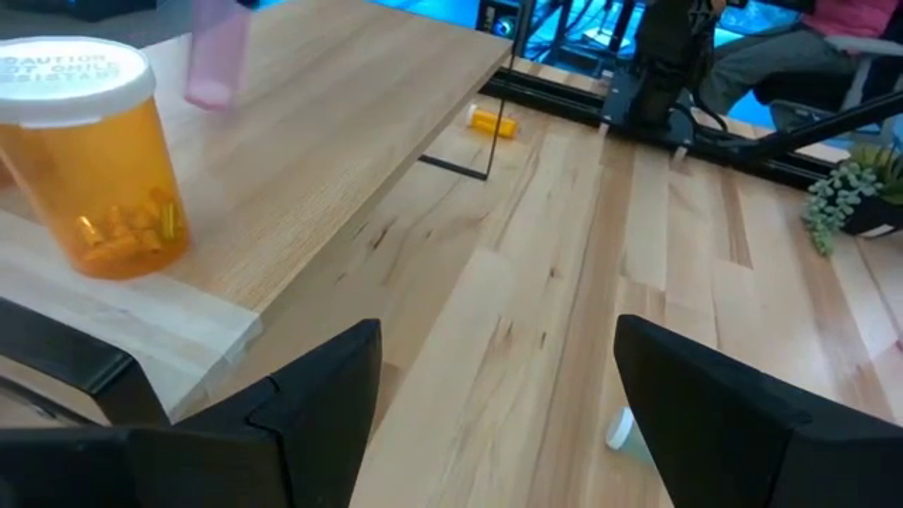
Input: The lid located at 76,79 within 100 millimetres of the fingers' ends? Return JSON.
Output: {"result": false}
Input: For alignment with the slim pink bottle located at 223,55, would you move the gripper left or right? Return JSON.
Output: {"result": "left"}
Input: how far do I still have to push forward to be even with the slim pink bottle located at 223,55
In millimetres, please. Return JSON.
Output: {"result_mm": 156}
